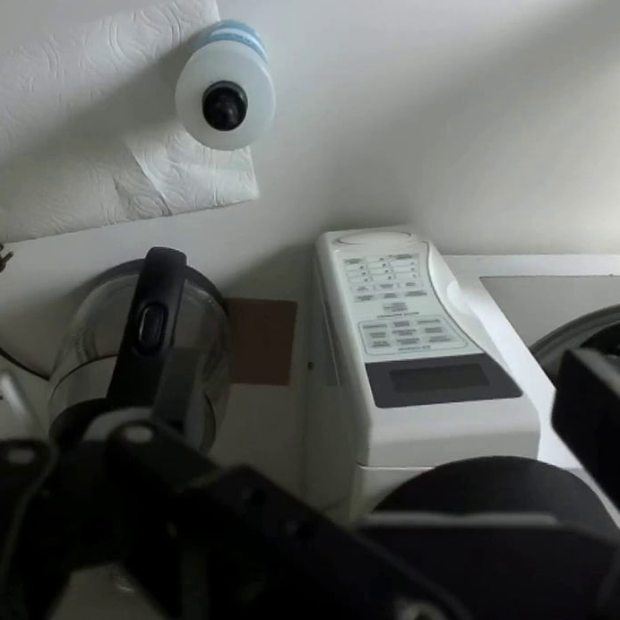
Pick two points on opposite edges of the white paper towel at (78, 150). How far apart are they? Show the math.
Actual size ≈ 16.9 cm
Endpoints: (53, 36), (96, 226)
Size in the image = √((96 − 53)² + (226 − 36)²) = 195 px
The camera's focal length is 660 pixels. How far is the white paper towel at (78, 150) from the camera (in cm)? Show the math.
Depth = focal length × actual size ÷ size in the image = 660 × 16.9 ÷ 195 = 57.2 cm
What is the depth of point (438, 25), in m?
0.544
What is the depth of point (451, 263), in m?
0.618
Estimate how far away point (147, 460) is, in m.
0.107
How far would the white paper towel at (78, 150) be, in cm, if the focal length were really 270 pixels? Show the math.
Depth = focal length × actual size ÷ size in the image = 270 × 16.9 ÷ 195 = 23.4 cm
